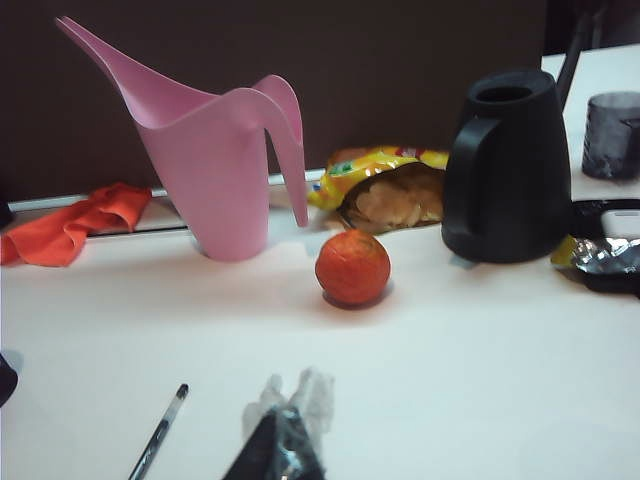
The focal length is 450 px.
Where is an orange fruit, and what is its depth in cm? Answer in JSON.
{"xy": [352, 264], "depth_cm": 42.4}
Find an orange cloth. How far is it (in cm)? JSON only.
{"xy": [50, 240], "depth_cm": 69.3}
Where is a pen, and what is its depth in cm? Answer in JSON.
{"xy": [156, 439], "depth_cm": 35.2}
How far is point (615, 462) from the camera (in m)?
0.286
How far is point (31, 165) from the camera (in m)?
0.788
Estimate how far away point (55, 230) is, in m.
0.703
